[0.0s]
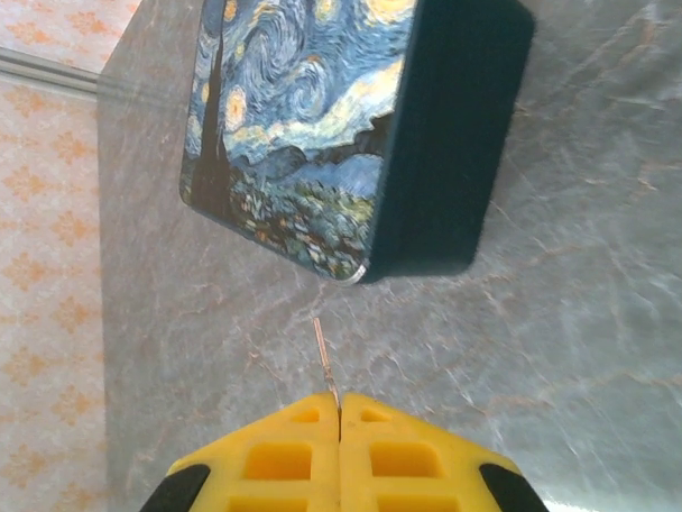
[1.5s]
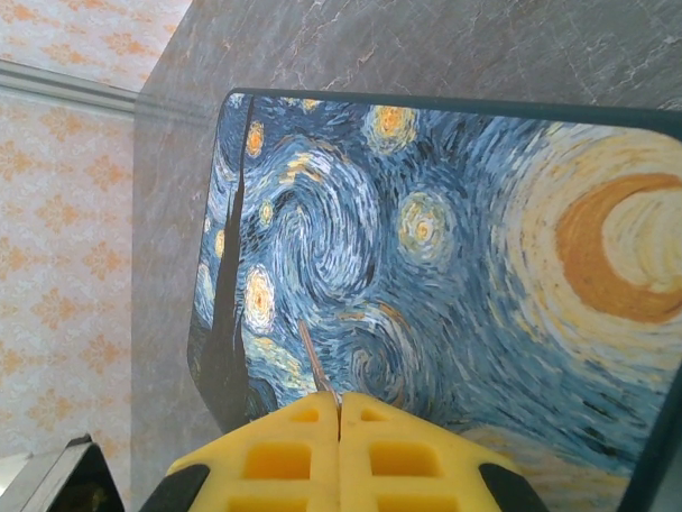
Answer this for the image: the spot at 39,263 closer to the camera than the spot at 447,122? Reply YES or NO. NO.
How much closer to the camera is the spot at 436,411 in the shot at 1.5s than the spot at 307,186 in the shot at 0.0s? 0.090 meters.
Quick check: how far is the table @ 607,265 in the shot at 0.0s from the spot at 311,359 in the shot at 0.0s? Approximately 0.190 meters.
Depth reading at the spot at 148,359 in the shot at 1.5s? Approximately 0.555 meters.
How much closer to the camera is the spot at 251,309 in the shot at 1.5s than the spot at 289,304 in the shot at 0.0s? 0.163 meters.
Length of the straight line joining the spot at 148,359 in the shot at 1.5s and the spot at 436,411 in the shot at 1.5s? Approximately 0.545 meters.
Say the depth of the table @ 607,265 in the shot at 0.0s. Approximately 0.164 meters.
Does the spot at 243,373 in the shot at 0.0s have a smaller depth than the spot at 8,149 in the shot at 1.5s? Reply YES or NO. YES.
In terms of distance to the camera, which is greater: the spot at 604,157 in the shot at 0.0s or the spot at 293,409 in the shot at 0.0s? The spot at 604,157 in the shot at 0.0s.
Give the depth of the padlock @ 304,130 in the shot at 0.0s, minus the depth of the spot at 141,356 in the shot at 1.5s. -0.402 meters.
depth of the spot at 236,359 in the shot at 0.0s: Approximately 0.371 meters.
